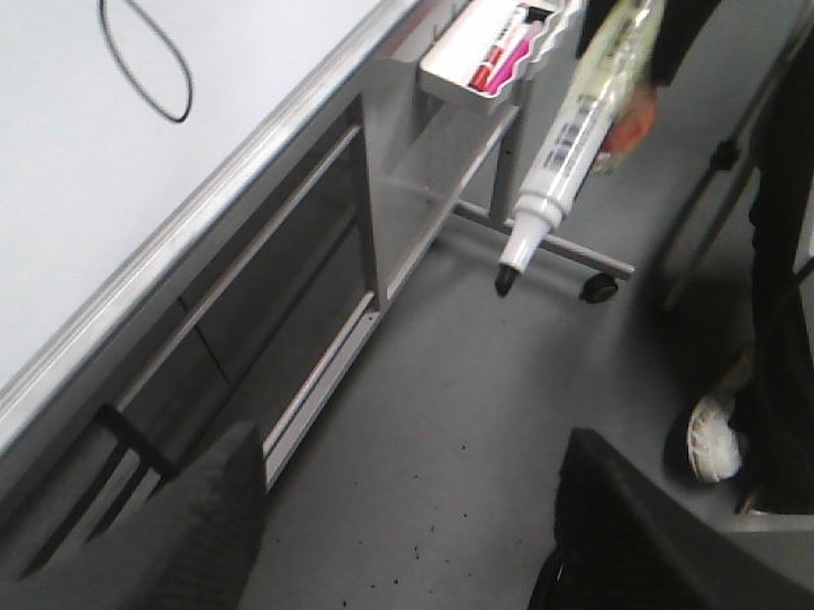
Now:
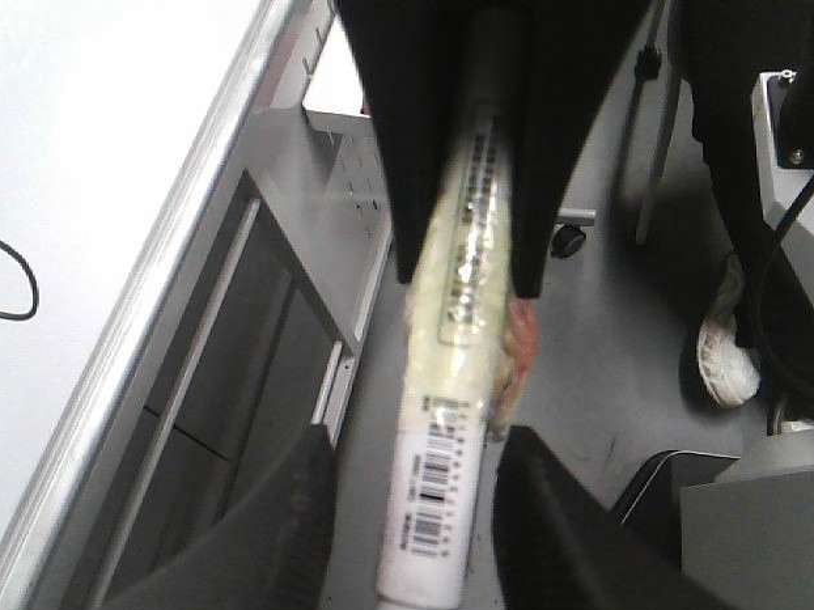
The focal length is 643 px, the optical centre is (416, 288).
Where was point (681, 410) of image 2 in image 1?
[658, 473]
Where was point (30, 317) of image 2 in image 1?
[180, 122]
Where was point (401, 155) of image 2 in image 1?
moved
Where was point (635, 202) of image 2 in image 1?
[672, 274]
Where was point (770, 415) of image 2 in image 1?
[740, 501]
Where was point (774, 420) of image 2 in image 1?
[743, 505]
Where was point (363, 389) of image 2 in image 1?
[368, 360]
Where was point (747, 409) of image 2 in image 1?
[720, 492]
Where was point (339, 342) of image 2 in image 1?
[371, 292]
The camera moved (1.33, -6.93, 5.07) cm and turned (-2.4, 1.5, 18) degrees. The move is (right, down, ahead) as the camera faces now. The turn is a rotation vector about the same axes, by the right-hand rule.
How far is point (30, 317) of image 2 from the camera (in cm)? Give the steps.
Same point in image 1: (180, 122)
Lens distortion: small
Corrected for the turn = (180, 122) rotated by (2.4, -1.5, -18) degrees = (114, 177)
Disparity in y = 177 − 317 = -140 px
Pixels from centre = 177 − 288 = -111 px
Depth = (focal length × move down − pixels from centre × move ahead) ÷ disparity = (643 × (-6.93) − (-111) × 5.07) ÷ (-140) = (-4455.99 − (-562.77)) ÷ (-140) = -3893.22 ÷ (-140) = 27.8 cm
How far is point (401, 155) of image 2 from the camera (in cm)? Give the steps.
Same point in image 1: it moved, so can't triangulate
Depth ≈ 11.2 cm
